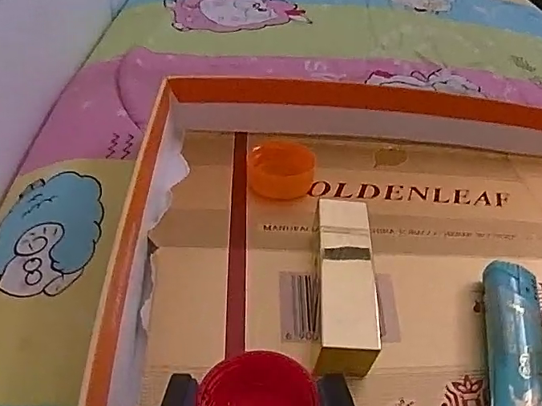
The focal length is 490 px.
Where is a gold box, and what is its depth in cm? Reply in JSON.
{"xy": [346, 295], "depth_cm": 15.0}
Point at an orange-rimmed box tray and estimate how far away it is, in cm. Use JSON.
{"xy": [394, 87], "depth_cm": 22.6}
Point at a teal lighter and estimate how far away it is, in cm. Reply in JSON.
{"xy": [515, 375], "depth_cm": 14.0}
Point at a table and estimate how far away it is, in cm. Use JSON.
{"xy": [346, 15], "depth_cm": 38.8}
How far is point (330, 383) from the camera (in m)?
0.11
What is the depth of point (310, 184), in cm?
21.5
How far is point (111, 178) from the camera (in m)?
0.22
